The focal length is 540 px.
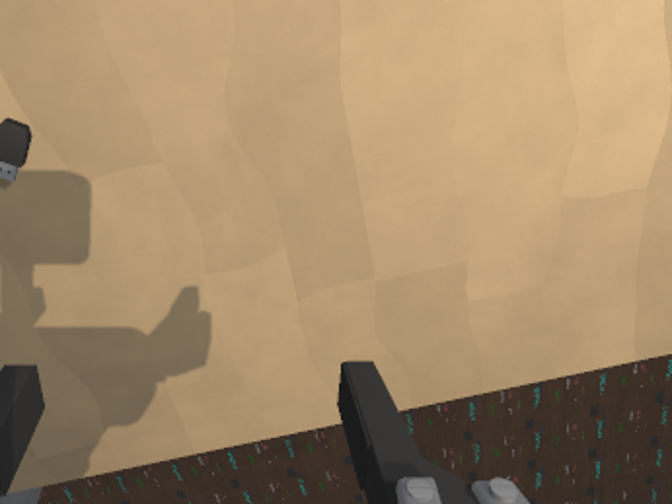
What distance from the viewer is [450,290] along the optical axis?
406 millimetres

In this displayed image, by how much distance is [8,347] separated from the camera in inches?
14.42

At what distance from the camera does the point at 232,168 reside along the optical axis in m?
0.34

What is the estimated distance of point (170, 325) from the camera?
0.38 m

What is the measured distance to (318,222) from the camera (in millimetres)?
363

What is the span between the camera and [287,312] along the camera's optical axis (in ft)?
1.28

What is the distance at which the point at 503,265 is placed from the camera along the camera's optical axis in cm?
40.3

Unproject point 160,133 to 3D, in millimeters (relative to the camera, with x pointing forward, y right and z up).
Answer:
(317, -106, 72)

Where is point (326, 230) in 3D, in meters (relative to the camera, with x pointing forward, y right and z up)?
(0.366, -0.008, 0.014)

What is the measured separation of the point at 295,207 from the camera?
1.164ft

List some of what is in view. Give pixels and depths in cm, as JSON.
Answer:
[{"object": "USB stick", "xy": [10, 148], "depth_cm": 29.4}]
